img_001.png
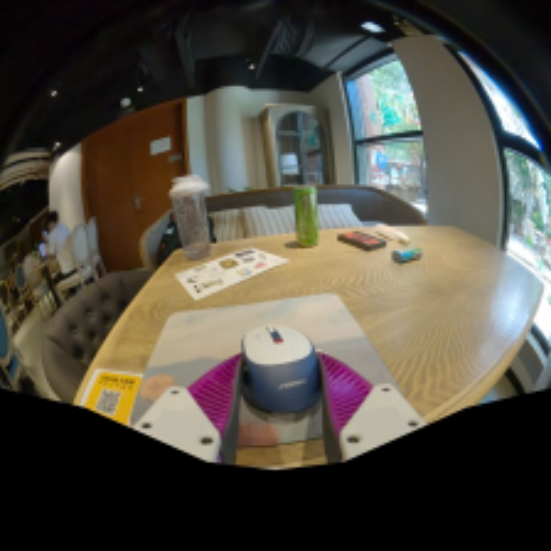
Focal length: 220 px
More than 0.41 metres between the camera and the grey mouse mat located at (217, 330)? no
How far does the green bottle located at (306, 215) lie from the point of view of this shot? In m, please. 0.51 metres
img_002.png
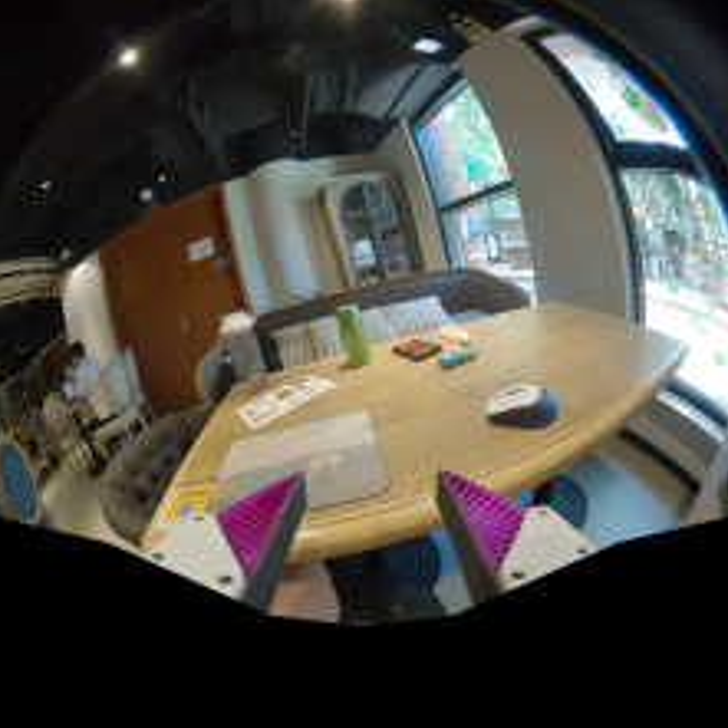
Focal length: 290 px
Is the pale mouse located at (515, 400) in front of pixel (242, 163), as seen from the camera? yes
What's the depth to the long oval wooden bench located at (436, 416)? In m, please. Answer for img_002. 0.43 metres
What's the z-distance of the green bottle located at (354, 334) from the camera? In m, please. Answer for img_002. 0.70 metres
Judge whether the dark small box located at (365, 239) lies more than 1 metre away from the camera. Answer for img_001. no
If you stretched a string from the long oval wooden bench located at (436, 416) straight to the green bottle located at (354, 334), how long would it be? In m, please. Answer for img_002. 0.34 metres
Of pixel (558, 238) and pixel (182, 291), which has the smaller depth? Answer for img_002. pixel (558, 238)
